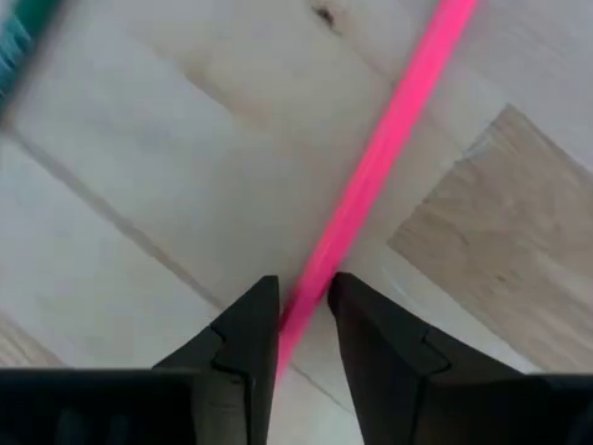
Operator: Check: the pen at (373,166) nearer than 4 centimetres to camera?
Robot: No
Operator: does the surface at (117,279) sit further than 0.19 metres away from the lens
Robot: No
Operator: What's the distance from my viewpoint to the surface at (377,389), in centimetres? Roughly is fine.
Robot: About 8 centimetres from the camera.
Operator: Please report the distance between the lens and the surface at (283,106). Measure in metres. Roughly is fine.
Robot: The camera is 0.09 metres from the surface at (283,106).
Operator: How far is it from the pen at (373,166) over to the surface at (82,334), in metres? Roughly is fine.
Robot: roughly 0.08 metres
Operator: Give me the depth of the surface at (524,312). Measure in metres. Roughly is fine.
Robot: About 0.10 metres from the camera.
